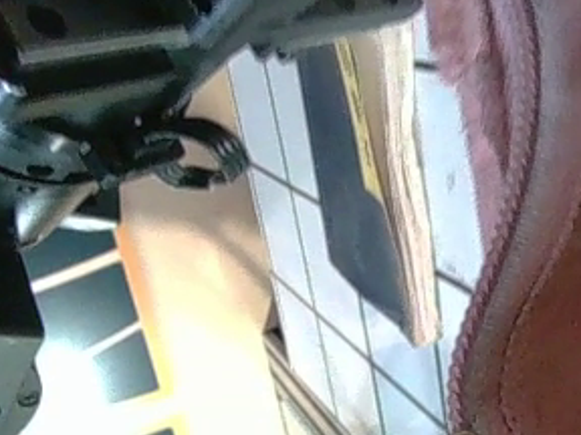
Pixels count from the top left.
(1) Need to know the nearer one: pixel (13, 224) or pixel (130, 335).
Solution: Pixel (13, 224)
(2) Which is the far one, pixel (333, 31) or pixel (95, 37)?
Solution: Pixel (333, 31)
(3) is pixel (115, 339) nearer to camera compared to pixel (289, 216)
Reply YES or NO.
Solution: NO
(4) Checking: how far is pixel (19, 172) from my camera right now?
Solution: About 18.6 cm
